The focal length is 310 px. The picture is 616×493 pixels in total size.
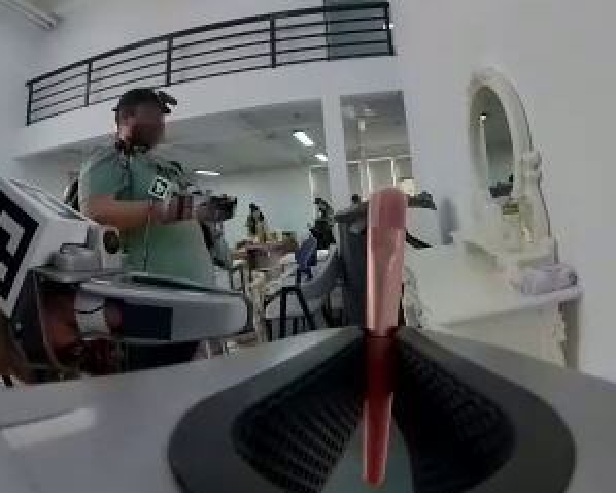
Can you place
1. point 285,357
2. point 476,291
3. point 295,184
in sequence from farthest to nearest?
point 295,184 → point 476,291 → point 285,357

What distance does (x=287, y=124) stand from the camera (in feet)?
14.621

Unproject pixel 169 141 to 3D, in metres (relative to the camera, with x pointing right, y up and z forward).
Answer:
(-2.327, 1.630, 4.937)

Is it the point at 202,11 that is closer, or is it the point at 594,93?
the point at 594,93

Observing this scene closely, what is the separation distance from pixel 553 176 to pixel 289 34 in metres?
3.907

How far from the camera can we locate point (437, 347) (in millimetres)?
98

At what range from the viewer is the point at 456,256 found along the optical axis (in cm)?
140.2

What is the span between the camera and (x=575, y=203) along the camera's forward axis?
25.94 inches

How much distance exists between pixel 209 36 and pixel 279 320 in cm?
386.5

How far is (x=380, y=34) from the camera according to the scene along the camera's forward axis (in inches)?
129.96

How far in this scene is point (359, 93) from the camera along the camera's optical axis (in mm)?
3340

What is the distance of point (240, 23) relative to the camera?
359.7 cm

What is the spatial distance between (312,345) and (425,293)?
98.7cm

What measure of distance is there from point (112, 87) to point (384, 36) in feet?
13.199

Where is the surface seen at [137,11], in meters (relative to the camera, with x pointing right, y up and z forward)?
(-2.889, 3.415, 3.910)

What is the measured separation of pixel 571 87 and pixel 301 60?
11.806 feet

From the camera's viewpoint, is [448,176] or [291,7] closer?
[448,176]

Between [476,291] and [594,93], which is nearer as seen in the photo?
[594,93]

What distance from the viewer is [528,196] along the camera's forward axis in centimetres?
85.6

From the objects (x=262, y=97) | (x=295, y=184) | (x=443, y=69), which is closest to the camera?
(x=443, y=69)

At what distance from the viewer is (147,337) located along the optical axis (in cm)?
18.8

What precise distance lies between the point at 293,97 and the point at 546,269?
3.464 m

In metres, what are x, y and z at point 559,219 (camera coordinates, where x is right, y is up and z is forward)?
(0.764, 0.055, 0.757)
